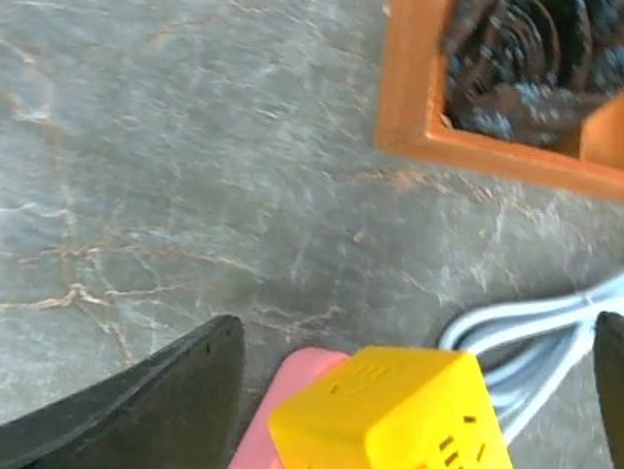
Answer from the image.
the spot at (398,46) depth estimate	11.9 in
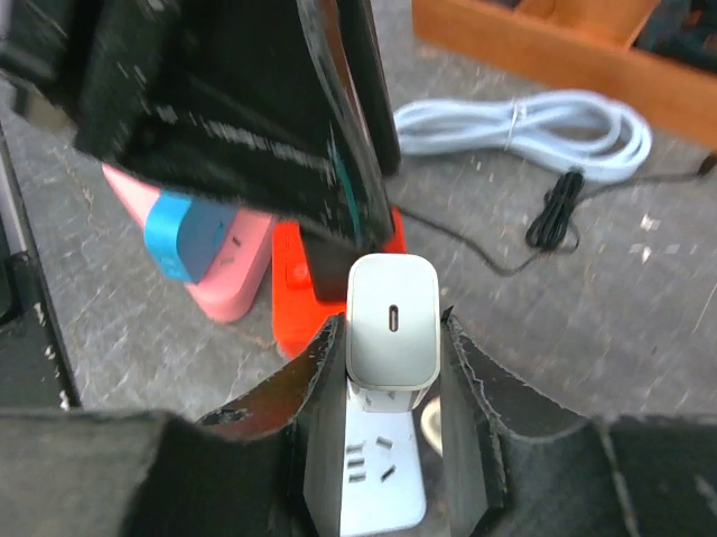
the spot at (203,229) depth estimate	10.2 in
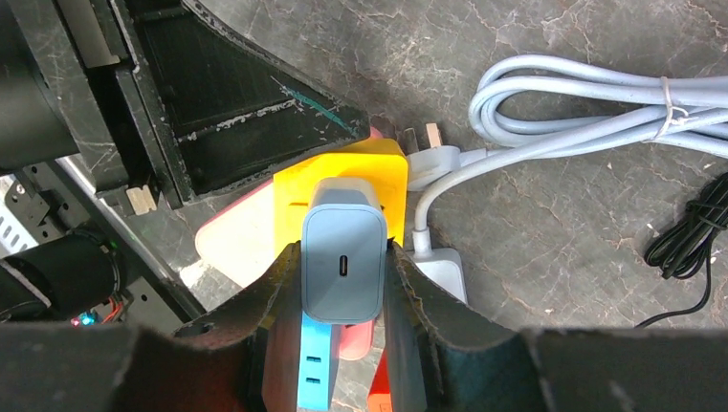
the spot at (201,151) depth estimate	5.9 in
